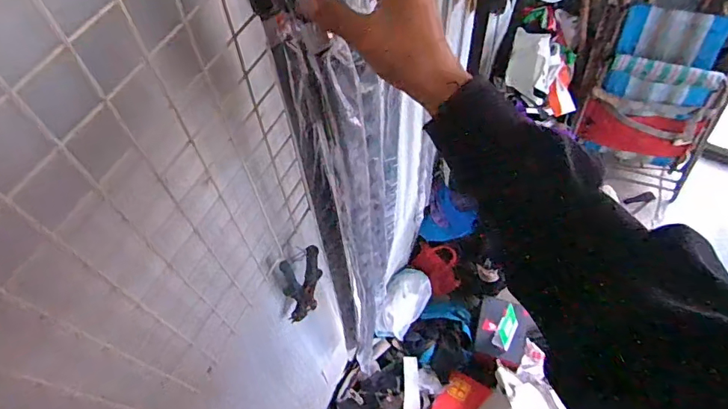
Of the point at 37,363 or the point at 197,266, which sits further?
the point at 197,266

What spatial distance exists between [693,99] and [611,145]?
0.416 m

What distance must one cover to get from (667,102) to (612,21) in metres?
0.439

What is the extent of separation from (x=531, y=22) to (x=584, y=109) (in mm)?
519

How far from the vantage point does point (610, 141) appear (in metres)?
2.391

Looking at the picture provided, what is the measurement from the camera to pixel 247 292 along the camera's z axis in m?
0.740

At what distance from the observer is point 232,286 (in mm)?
705

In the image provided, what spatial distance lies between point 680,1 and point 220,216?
2.570m

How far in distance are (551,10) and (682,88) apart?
2.245ft

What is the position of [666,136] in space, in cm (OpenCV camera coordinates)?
(138.0, -31.2, 219.4)

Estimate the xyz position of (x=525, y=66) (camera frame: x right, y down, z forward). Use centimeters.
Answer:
(61.6, -53.0, 183.8)

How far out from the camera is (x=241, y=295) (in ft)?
2.377

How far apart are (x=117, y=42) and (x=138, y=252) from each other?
0.231m

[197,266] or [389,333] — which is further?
[389,333]

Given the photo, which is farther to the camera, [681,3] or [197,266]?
[681,3]

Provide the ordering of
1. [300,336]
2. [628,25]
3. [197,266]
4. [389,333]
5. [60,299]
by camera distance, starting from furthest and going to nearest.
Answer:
1. [628,25]
2. [389,333]
3. [300,336]
4. [197,266]
5. [60,299]

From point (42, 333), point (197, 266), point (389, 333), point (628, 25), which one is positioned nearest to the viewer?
point (42, 333)

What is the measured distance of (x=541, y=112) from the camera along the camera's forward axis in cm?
182.2

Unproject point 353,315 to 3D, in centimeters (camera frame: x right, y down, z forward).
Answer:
(-2.4, 26.9, 116.7)

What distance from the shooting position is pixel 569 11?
2.271 m

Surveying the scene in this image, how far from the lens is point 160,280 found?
1.908 ft

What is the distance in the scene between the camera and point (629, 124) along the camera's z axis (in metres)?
2.284

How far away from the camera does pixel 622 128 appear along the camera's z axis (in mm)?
2315
